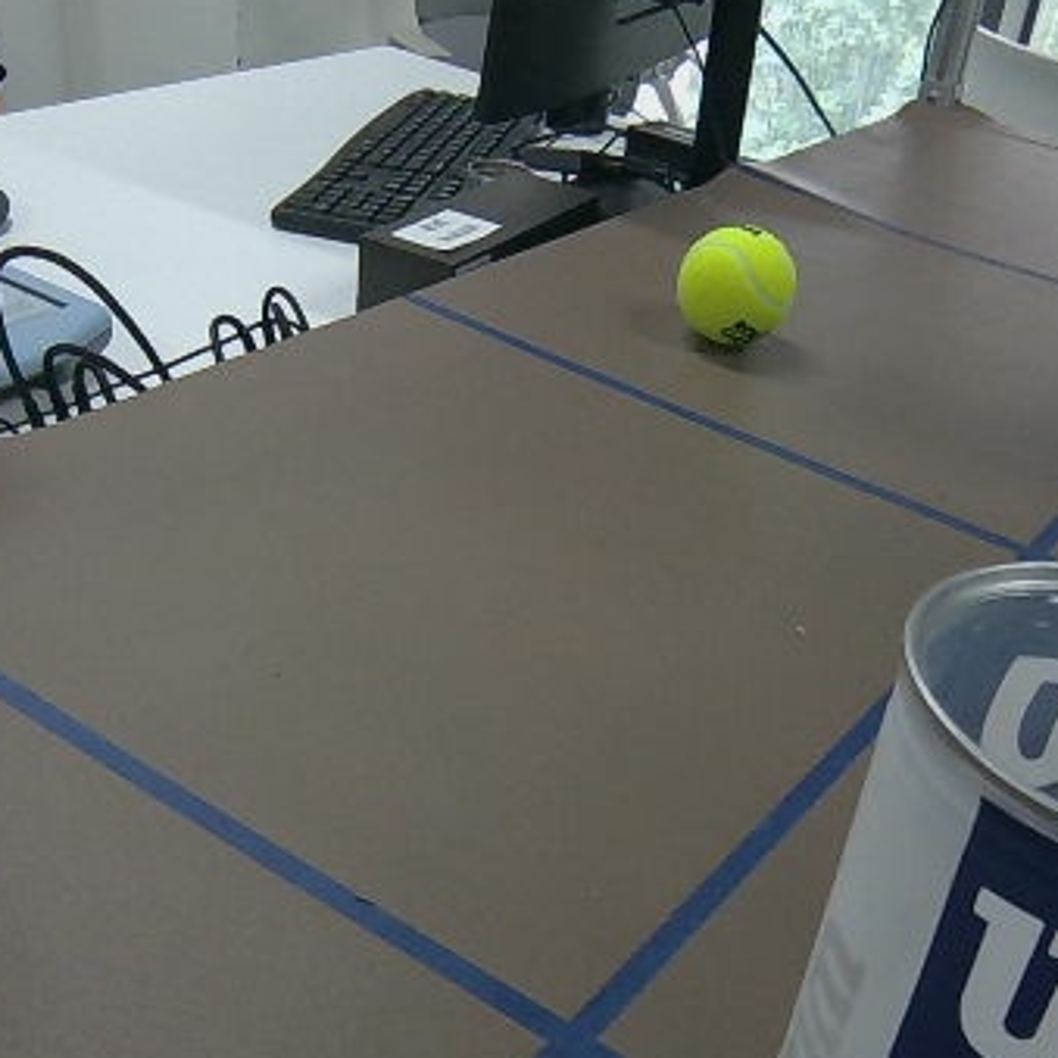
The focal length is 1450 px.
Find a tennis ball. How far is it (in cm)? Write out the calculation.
Location: (738, 276)
Edges: (736, 226), (736, 347)
Span in pixels = 347 - 226 = 121 px
True span ≈ 6.8 cm
Depth = focal length · true span / span in pixels = 1450 · 6.8 / 121 = 81.5 cm
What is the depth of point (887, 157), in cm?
123.2
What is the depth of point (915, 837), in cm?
22.2
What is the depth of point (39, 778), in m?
0.488
